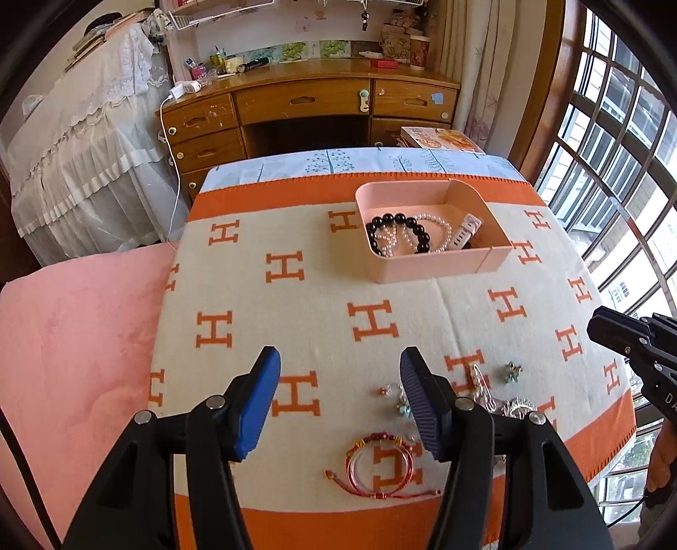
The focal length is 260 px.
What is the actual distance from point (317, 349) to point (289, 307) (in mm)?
57

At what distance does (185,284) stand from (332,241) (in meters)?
0.200

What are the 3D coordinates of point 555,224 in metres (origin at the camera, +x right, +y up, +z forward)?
(0.410, 0.117, 0.349)

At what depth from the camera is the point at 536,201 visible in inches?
15.07

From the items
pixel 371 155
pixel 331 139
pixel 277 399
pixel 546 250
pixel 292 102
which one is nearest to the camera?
pixel 277 399

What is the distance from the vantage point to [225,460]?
54 millimetres

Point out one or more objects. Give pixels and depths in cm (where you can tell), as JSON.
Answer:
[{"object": "orange-and-cream blanket", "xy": [295, 321], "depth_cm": 27.0}, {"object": "pearl strand", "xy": [437, 220]}, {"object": "black bead bracelet", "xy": [397, 233]}, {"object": "pink tray", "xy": [440, 270], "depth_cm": 28.3}, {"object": "red cord bracelet", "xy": [381, 465]}]

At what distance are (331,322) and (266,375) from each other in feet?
0.570

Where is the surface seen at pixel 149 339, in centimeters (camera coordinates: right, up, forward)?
(-35.1, -9.7, 39.1)

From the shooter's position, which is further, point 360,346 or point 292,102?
point 292,102

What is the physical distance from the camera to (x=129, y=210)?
919 millimetres

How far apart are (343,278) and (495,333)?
188 mm

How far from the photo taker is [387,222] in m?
0.328

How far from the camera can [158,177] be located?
880mm

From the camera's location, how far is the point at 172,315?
0.274 m

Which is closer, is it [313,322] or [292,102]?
[313,322]

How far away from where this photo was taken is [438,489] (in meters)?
0.172

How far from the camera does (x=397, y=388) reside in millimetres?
229
